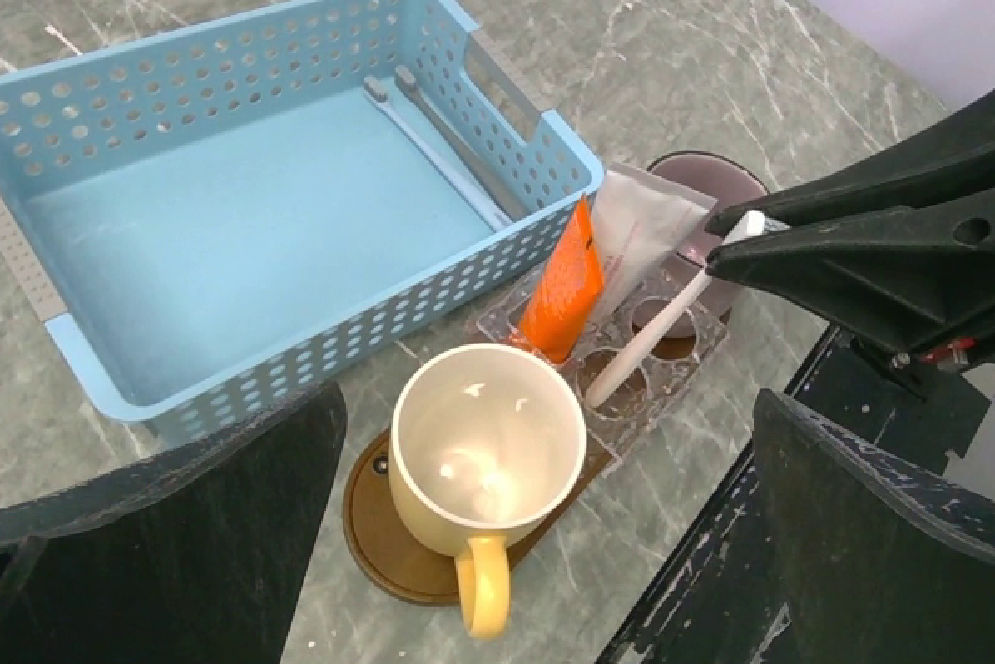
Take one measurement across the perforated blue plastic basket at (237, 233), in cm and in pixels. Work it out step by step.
Actual size ≈ 29.6 cm
Opposite edges: (28, 294), (487, 41)
Size in the image = sqrt((487 - 28)^2 + (294 - 41)^2) = 524 px
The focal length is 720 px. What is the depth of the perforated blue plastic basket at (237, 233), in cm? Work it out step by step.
Depth = focal length * actual size / size in the image = 720 * 29.6 / 524 = 40.7 cm
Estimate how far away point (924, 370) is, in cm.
54.6
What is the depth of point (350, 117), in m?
0.516
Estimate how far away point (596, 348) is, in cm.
35.6
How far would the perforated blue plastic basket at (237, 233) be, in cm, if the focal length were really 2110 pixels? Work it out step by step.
Depth = focal length * actual size / size in the image = 2110 * 29.6 / 524 = 119.2 cm
